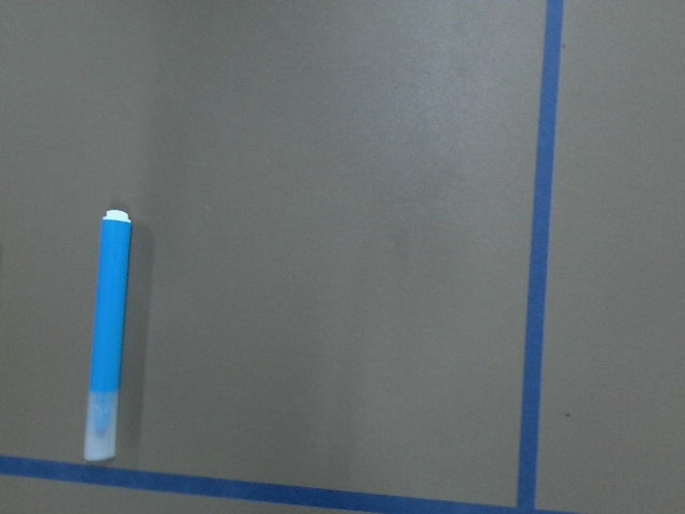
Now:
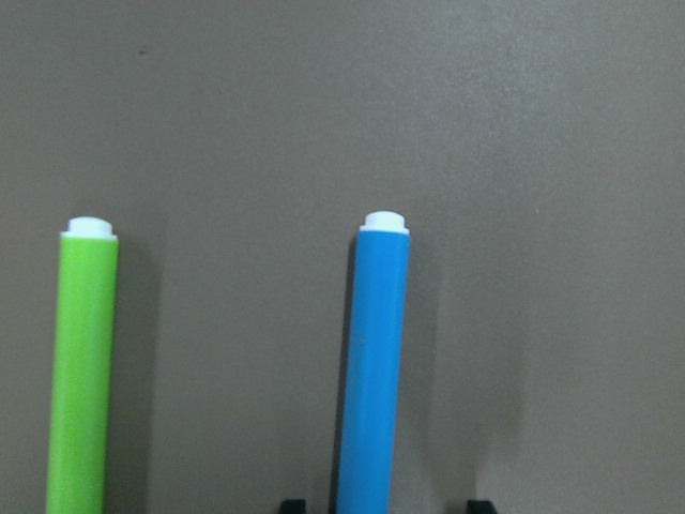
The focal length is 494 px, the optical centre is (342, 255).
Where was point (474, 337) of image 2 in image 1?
[170, 277]
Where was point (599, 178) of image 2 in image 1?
[240, 188]
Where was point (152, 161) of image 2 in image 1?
out of view
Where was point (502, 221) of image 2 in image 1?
[186, 213]
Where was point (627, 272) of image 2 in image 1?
[256, 239]
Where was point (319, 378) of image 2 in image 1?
[85, 302]
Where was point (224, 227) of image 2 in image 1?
[35, 223]
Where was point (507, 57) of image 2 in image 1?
[189, 125]
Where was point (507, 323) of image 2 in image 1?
[189, 269]
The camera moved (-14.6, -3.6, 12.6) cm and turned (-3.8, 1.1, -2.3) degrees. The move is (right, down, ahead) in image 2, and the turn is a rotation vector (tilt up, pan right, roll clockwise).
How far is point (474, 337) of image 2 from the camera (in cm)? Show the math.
In image 1: (170, 277)
Lens distortion: small
With the camera's turn undone = (170, 277) rotated by (3.8, -1.1, 2.3) degrees = (159, 237)
Disparity in x = 159 - 474 = -315 px
Pixels from centre = 159 - 342 = -183 px
Depth = (focal length × move right - pixels from centre × move ahead) / disparity = (494 × (-14.6) - (-183) × 12.6) / (-315) = (-7212.4 - (-2305.8)) / (-315) = -4906.6 / (-315) = 15.6 cm
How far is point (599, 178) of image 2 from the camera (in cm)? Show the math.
In image 1: (240, 188)
Lens distortion: small
With the camera's turn undone = (240, 188) rotated by (3.8, -1.1, 2.3) degrees = (232, 150)
Disparity in x = 232 - 599 = -367 px
Pixels from centre = 232 - 342 = -110 px
Depth = (focal length × move right - pixels from centre × move ahead) / disparity = (494 × (-14.6) - (-110) × 12.6) / (-367) = (-7212.4 - (-1386)) / (-367) = -5826.4 / (-367) = 15.9 cm
